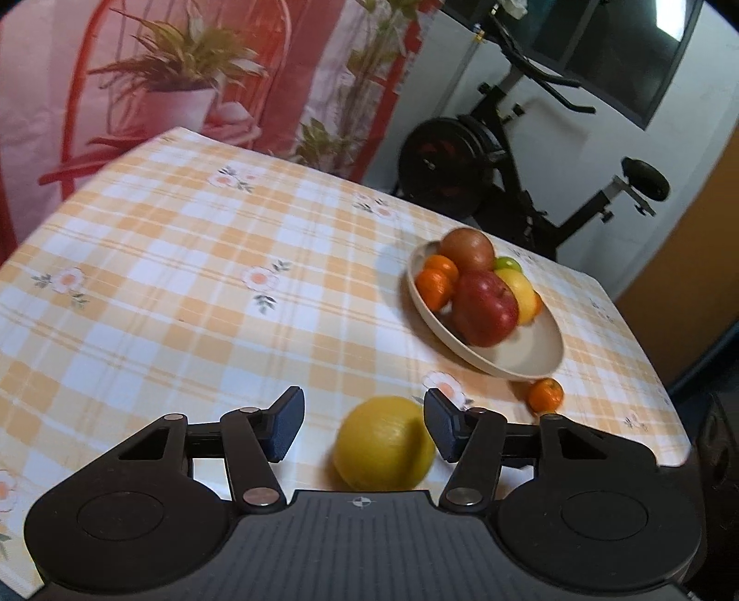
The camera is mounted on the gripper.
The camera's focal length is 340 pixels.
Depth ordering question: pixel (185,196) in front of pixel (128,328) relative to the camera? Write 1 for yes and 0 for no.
0
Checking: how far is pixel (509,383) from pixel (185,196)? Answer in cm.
38.1
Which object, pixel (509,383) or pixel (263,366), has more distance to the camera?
pixel (509,383)
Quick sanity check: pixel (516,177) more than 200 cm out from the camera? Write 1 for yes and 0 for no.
0
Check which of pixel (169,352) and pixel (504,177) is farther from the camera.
pixel (504,177)
